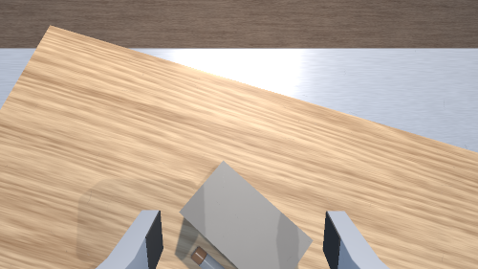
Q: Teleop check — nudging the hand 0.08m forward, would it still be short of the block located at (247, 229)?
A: no
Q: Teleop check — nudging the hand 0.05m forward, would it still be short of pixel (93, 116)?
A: yes
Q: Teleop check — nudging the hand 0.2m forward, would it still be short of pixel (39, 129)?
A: no
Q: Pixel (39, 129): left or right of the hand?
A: left
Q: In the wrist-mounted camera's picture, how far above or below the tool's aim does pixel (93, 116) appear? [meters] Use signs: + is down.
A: -0.026
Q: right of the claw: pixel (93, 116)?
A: no
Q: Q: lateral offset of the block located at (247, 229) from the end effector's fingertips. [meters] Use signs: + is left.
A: -0.003
